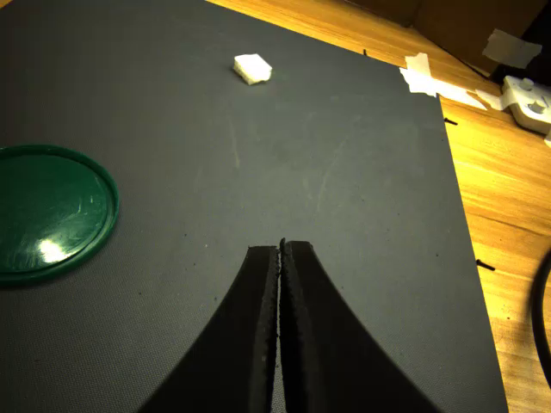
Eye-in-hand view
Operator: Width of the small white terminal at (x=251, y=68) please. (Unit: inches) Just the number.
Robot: 1.1
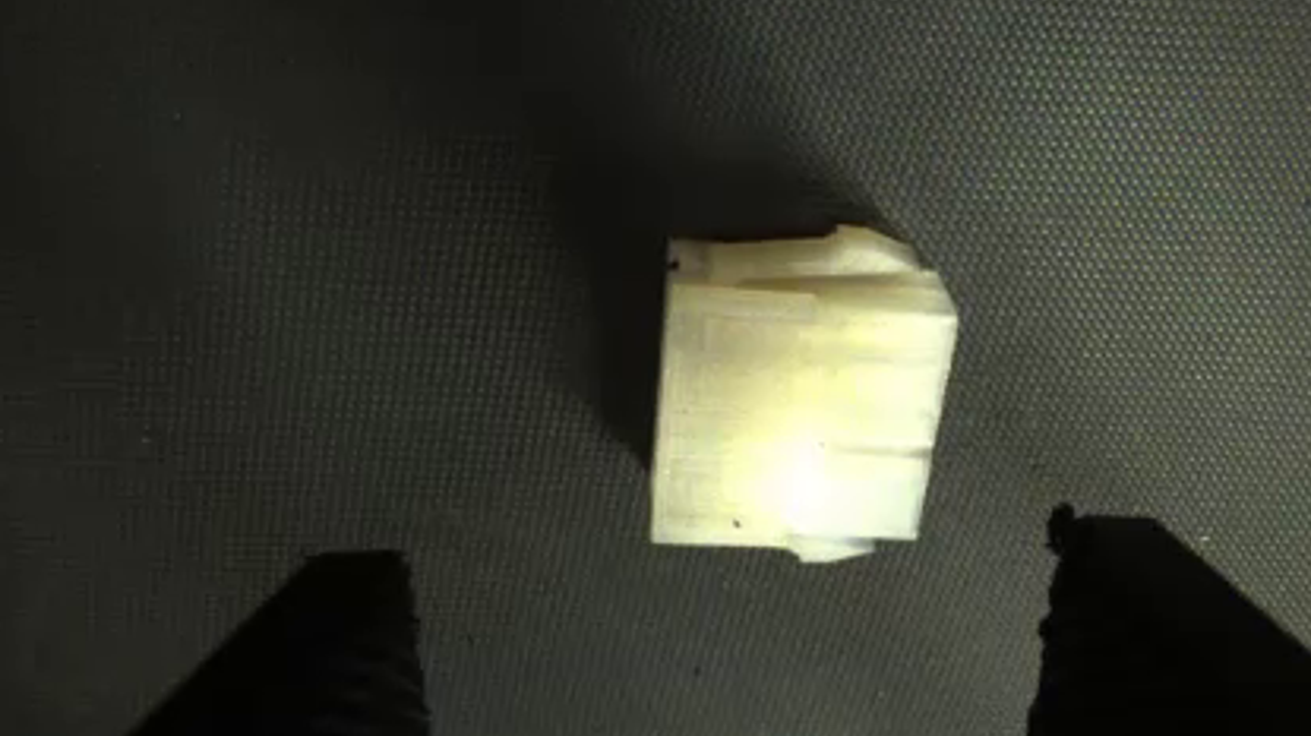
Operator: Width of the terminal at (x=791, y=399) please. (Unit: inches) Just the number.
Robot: 0.9
